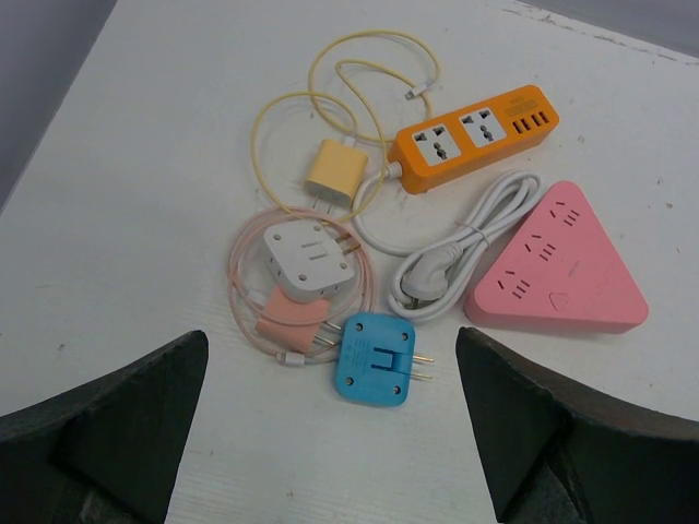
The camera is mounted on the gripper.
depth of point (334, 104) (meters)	0.393
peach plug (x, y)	(291, 312)
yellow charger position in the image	(335, 170)
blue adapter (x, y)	(376, 358)
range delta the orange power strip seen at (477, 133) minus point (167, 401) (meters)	0.253
